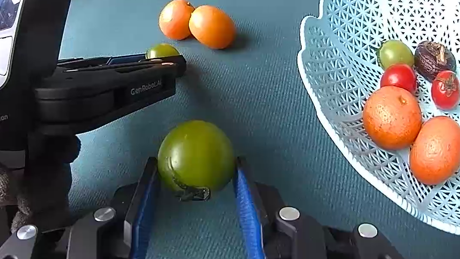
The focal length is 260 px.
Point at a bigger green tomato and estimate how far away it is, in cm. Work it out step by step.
Location: (195, 155)
Endpoints: (169, 187), (223, 132)
Span in the image = √((223 - 169)² + (187 - 132)²) = 77 px
Real span ≈ 3.2 cm
Distance from the camera = focal length × real span / span in the image = 260 × 3.2 / 77 = 10.8 cm
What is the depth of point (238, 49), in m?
0.24
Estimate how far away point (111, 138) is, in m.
0.20
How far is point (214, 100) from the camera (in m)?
0.20
